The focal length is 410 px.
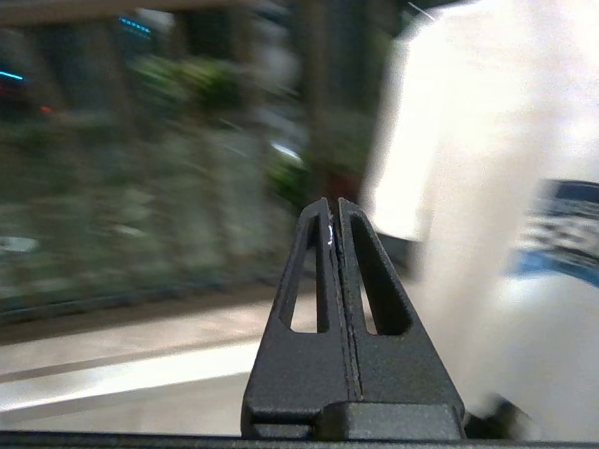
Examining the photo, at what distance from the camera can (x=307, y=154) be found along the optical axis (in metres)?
0.955

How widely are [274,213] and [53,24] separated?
0.597 m

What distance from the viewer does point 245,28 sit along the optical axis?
759 mm

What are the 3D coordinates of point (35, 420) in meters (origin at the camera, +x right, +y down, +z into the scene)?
(-0.822, 0.610, 1.229)

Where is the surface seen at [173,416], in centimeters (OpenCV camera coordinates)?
(-39.2, 59.6, 123.6)

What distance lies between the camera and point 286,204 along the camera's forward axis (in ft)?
3.401

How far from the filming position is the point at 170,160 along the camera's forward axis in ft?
2.981

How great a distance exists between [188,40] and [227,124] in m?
0.183

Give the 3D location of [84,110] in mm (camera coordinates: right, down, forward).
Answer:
(-434, -230, 810)

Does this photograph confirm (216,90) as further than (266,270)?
No

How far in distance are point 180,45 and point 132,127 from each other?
0.202 meters

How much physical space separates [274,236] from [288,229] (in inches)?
1.63

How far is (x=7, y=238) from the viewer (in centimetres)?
96.3

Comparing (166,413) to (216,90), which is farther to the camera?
(166,413)

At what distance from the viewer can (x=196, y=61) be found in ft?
2.569

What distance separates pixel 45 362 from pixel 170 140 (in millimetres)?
742

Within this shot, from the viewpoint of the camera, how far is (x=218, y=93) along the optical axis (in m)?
0.831

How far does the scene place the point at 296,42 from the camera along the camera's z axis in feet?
2.597

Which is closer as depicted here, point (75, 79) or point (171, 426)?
point (75, 79)

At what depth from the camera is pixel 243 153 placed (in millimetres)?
926

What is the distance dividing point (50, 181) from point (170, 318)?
0.494 metres
